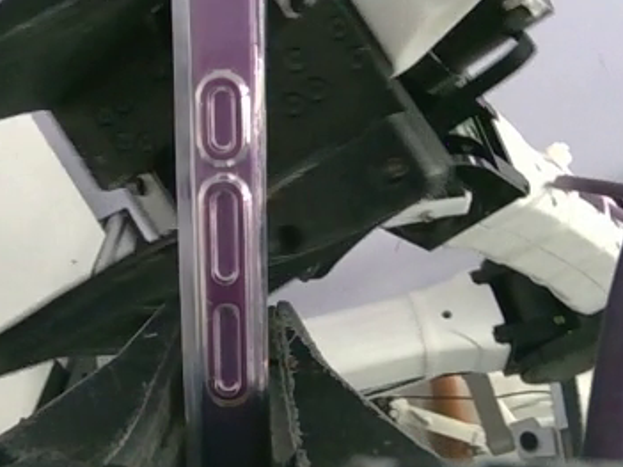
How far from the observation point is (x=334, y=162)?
194mm

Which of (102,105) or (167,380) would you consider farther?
(102,105)

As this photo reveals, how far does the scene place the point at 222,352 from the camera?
0.10 meters

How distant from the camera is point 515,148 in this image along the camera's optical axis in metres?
0.39

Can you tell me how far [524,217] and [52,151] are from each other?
0.50 m

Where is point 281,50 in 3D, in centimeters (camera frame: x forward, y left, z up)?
(20.3, 0.8, 4.8)

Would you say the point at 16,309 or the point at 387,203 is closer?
the point at 387,203

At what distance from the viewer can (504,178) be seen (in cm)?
34.7

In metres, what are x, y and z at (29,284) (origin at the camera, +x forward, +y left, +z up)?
(0.611, 0.230, -0.042)

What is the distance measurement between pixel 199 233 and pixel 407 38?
13.7 centimetres

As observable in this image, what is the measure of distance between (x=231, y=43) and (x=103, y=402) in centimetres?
4.6

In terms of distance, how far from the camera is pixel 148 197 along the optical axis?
24.4 cm

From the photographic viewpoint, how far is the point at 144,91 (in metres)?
0.23

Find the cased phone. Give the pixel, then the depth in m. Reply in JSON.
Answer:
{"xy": [219, 110], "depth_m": 0.094}

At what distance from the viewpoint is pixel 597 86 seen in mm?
844

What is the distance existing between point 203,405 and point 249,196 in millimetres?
27

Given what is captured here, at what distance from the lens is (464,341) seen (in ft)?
1.77

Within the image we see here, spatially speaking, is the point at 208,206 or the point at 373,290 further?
the point at 373,290
